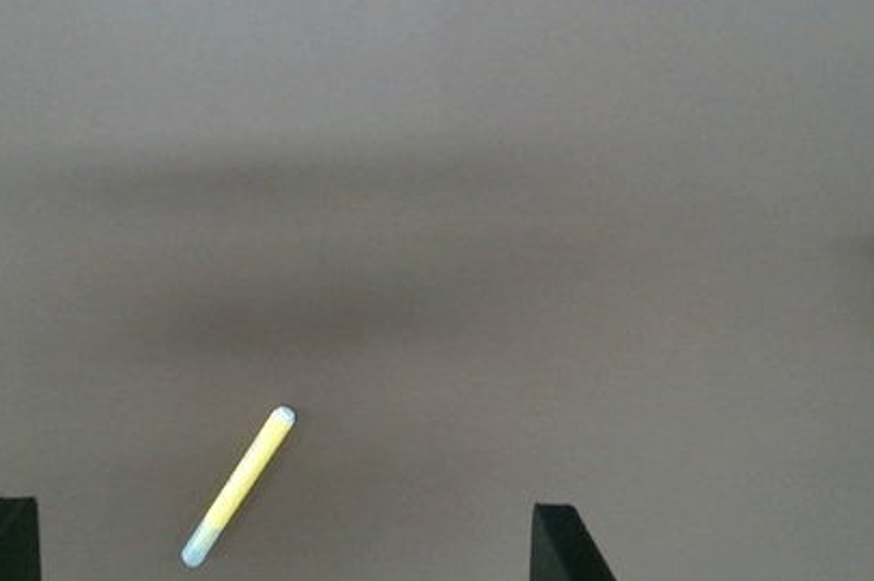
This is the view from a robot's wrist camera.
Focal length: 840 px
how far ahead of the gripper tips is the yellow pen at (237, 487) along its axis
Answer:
Approximately 39.1cm
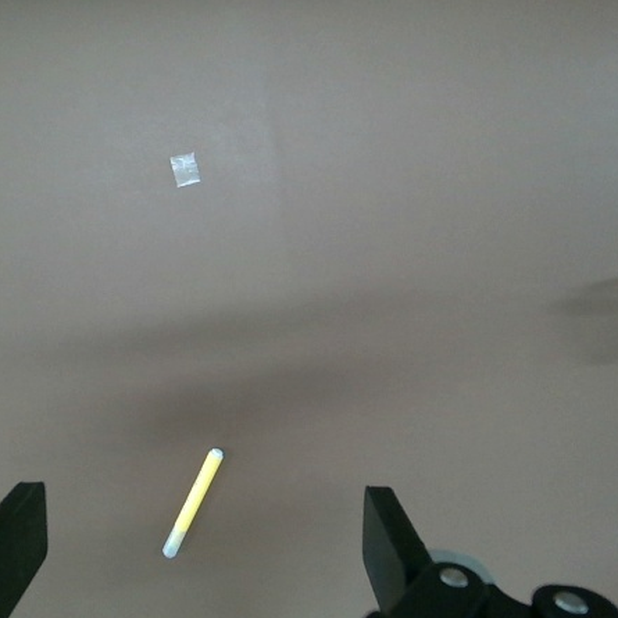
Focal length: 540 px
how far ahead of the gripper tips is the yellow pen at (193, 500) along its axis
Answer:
Approximately 40.1cm
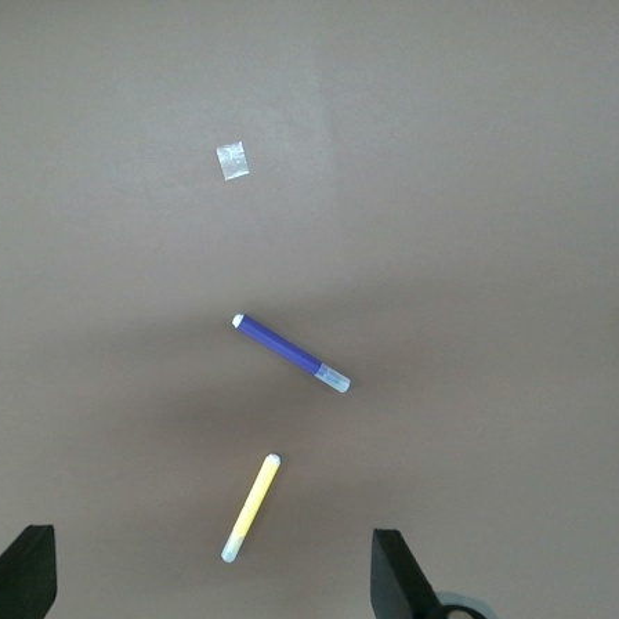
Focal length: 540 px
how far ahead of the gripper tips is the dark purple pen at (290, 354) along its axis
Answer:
Approximately 36.9cm
